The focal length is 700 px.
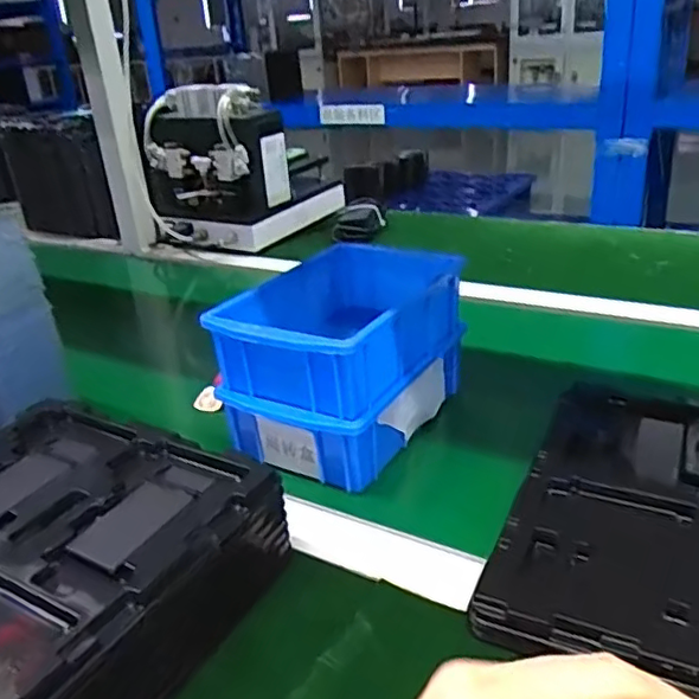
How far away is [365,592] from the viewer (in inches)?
16.20

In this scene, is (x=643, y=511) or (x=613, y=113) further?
(x=613, y=113)

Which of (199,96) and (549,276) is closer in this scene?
(549,276)

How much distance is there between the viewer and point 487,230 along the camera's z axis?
40.09 inches

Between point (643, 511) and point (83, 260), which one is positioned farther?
point (83, 260)

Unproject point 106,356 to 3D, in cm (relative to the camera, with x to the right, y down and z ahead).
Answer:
(-37.5, 1.0, 107.3)

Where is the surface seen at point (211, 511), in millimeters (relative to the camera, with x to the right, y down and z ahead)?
(-77, 91, 390)

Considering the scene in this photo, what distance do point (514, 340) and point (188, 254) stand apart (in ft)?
1.77

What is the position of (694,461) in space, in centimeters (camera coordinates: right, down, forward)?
(23.9, 7.8, 48.3)

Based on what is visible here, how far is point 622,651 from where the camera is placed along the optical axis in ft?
1.12

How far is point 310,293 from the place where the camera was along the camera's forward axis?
2.016 feet

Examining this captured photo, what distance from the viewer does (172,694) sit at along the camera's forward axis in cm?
36.0

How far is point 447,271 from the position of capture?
0.57m

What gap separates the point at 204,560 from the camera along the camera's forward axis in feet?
1.21

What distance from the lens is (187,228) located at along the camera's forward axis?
1.03 m

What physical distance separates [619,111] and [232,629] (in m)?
2.11

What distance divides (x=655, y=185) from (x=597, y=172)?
17.01 inches

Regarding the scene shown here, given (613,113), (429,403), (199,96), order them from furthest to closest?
1. (613,113)
2. (199,96)
3. (429,403)

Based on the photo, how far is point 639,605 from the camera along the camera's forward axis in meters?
0.37

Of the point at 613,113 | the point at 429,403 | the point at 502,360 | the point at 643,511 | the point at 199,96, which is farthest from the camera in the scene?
the point at 613,113

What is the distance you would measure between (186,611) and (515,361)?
0.45 metres

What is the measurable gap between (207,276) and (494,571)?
2.509 feet

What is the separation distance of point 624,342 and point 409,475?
0.28 m
